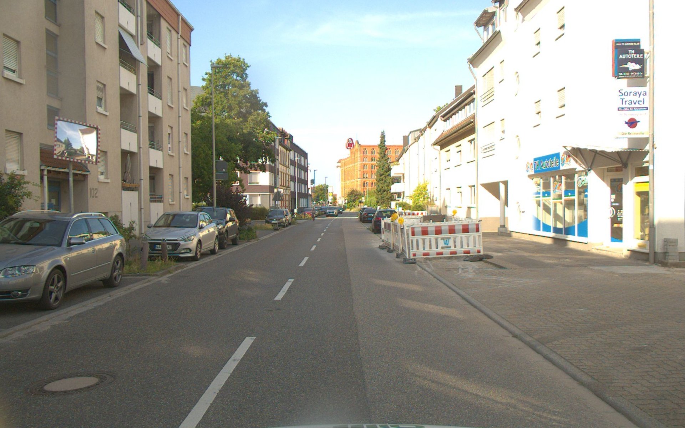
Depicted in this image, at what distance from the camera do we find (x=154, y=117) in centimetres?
3268

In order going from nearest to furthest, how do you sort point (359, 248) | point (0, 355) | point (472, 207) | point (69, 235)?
point (0, 355), point (69, 235), point (359, 248), point (472, 207)

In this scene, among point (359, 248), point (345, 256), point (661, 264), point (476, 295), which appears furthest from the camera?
point (359, 248)

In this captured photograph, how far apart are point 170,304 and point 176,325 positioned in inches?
78.1

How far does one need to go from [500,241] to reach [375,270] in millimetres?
9737

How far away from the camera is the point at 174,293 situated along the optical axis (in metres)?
11.1

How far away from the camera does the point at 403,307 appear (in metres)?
9.14

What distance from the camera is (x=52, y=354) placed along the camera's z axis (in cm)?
653

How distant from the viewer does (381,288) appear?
11451mm

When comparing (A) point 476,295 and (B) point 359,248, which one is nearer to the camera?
(A) point 476,295

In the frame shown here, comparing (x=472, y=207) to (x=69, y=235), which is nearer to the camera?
(x=69, y=235)

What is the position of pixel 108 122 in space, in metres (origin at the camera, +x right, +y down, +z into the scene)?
(-10.43, -3.65, 25.14)

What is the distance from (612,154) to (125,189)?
22.3m

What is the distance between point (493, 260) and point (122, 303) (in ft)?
34.1

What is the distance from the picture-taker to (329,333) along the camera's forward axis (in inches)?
288

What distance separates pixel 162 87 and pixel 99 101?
8.48m

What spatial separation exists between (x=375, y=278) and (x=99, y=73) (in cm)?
1716

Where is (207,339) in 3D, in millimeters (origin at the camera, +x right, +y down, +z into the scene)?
(-1703, 1489, 6984)

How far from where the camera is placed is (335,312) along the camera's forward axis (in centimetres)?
870

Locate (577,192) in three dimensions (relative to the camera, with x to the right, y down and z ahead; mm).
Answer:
(7799, -595, 19590)

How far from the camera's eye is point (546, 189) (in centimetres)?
2427

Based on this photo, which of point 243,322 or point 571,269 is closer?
point 243,322

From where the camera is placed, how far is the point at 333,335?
7055mm
